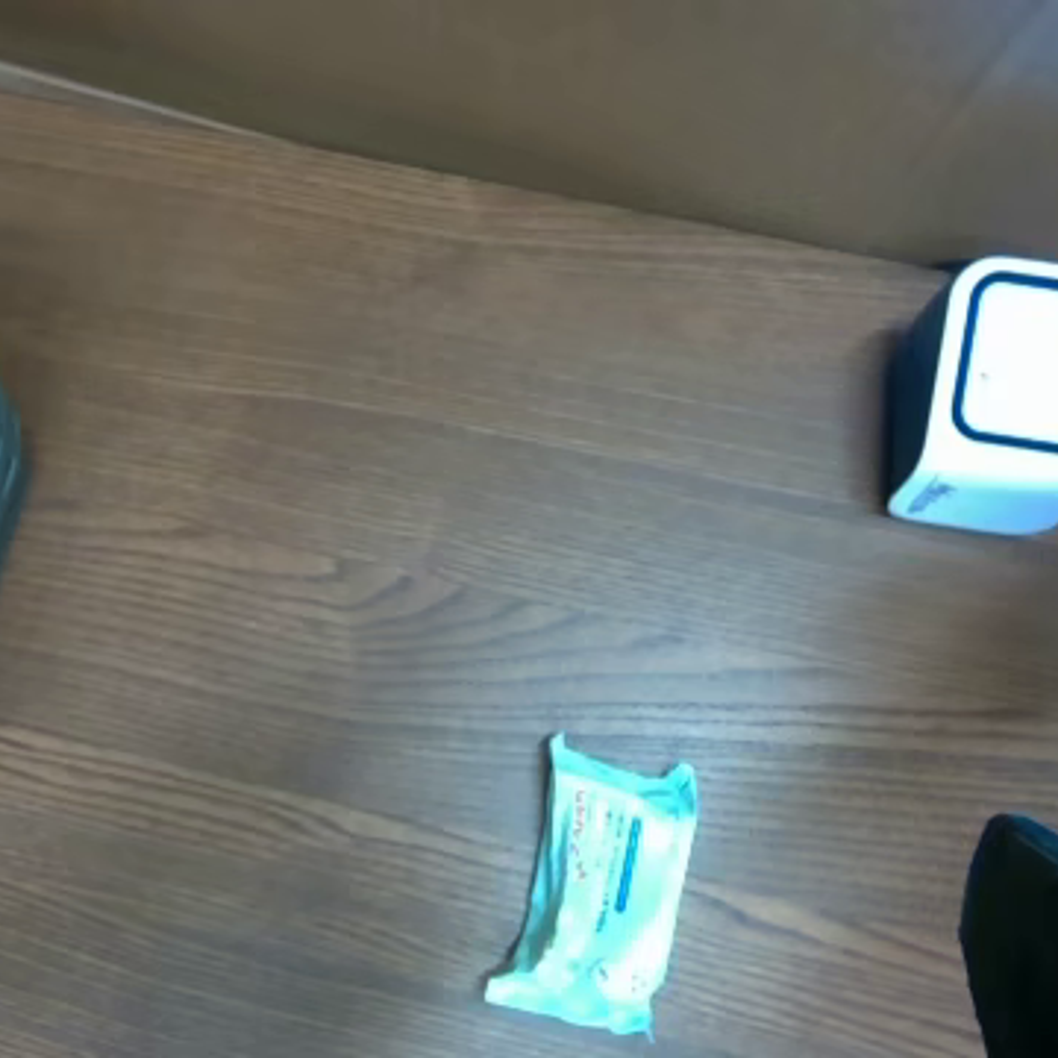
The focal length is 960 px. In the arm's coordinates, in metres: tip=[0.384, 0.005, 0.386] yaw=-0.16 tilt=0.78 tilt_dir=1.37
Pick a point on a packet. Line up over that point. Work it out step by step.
Packet: pixel (583, 974)
Spot straight below the gripper: (411, 854)
Error right in the image ~ 0.078 m
Error up in the image ~ -0.050 m
Image right, in the arm's axes = (cos(yaw), sin(yaw)) = (cos(-0.16), sin(-0.16)) = (0.987, -0.159)
Image up, in the arm's axes = (-sin(yaw), cos(yaw)) = (0.159, 0.987)
Move = error right * image right + error up * image up = 0.078 * (0.987, -0.159) + (-0.050) * (0.159, 0.987) = (0.069, -0.062) m
New position = tip + move = (0.384, 0.005) + (0.069, -0.062) = (0.453, -0.057) m
Distance to move = sqrt(0.069**2 + (-0.062)**2) = 0.093 m
Lined up before the move (within 0.02 m)? 0.093 >= 0.02, so no
